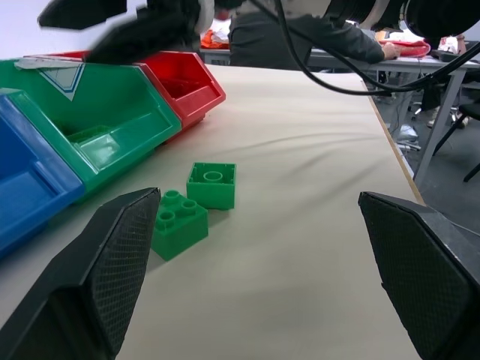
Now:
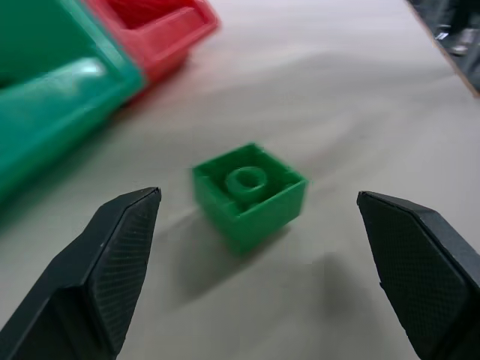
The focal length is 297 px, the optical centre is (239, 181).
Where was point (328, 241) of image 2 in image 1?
[286, 212]
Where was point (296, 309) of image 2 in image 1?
[265, 237]
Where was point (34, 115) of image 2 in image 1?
[127, 139]
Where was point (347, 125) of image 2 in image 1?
[306, 160]
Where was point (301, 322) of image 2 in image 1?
[267, 241]
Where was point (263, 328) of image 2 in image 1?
[248, 243]
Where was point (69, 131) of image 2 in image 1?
[142, 150]
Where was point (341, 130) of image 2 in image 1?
[302, 163]
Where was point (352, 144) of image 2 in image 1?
[307, 170]
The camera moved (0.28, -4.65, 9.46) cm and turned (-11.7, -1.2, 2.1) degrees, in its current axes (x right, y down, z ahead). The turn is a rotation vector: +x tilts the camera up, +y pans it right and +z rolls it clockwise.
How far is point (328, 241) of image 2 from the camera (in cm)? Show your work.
Same point in image 1: (286, 212)
Lens distortion: small
With the camera's turn undone = (286, 212) rotated by (11.7, 1.2, -2.1) degrees = (292, 149)
Disparity in y = 149 − 241 = -92 px
Pixels from centre = 149 − 181 = -32 px
Depth = (focal length × move down − pixels from centre × move ahead) ÷ disparity = (297 × (-4.65) − (-32) × 9.46) ÷ (-92) = (-1381.05 − (-302.72)) ÷ (-92) = -1078.33 ÷ (-92) = 11.7 cm
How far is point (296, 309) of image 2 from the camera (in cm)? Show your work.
Same point in image 1: (265, 237)
Lens distortion: small
With the camera's turn undone = (265, 237) rotated by (11.7, 1.2, -2.1) degrees = (272, 175)
Disparity in y = 175 − 309 = -134 px
Pixels from centre = 175 − 181 = -6 px
Depth = (focal length × move down − pixels from centre × move ahead) ÷ disparity = (297 × (-4.65) − (-6) × 9.46) ÷ (-134) = (-1381.05 − (-56.76)) ÷ (-134) = -1324.29 ÷ (-134) = 9.9 cm
